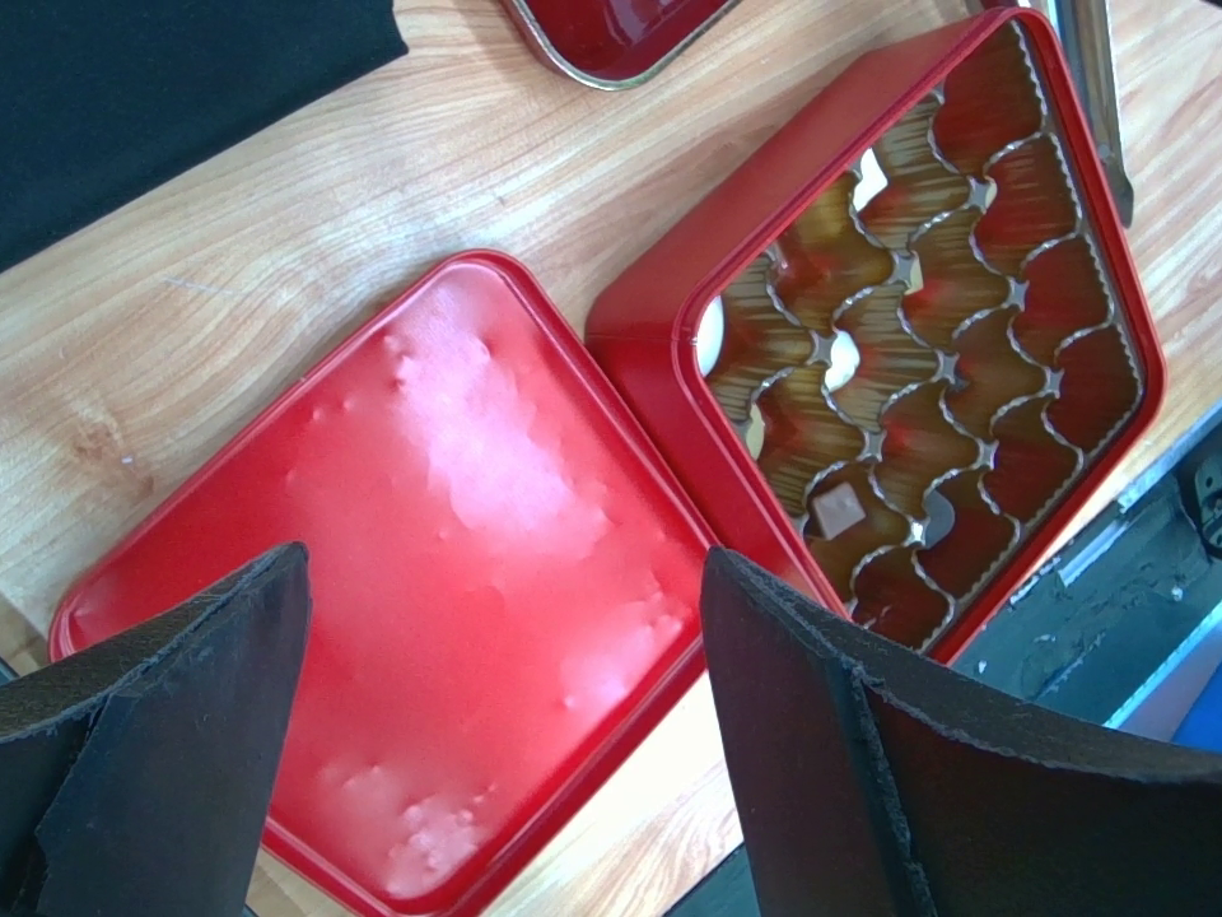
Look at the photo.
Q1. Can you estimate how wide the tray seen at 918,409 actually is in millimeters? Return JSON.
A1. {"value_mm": 193}

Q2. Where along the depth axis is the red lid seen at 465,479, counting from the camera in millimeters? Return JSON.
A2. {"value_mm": 280}

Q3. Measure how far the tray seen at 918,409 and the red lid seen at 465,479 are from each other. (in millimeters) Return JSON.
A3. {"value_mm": 174}

